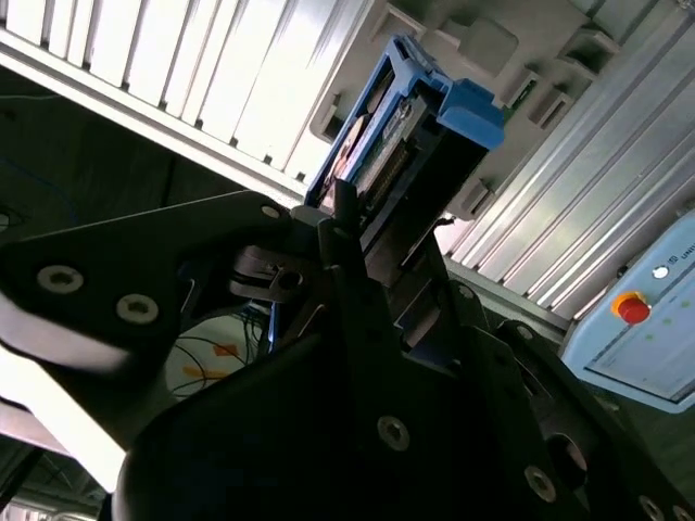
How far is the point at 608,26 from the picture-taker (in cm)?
38.0

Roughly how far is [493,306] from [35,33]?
580 mm

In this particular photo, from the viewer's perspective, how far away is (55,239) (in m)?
0.07

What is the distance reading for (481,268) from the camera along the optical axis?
52.3 centimetres

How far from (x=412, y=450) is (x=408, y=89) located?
0.390ft

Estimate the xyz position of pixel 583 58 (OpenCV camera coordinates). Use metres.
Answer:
(0.210, -0.177, 0.375)

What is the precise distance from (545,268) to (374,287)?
1.577 ft

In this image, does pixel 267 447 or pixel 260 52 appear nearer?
pixel 267 447

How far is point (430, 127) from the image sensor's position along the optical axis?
129 mm

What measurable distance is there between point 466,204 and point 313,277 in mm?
373

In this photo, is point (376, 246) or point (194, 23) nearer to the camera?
point (376, 246)

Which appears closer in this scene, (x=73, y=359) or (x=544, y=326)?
(x=73, y=359)

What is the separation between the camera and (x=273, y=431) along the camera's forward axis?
6.5 centimetres

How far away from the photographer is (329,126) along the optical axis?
0.43 meters

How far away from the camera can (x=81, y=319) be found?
0.208ft

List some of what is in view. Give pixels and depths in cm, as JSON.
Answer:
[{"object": "disk", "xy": [404, 136], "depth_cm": 13.8}]

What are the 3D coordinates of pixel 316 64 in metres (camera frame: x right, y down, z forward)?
(-0.028, -0.186, 0.411)

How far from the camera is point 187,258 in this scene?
86 mm
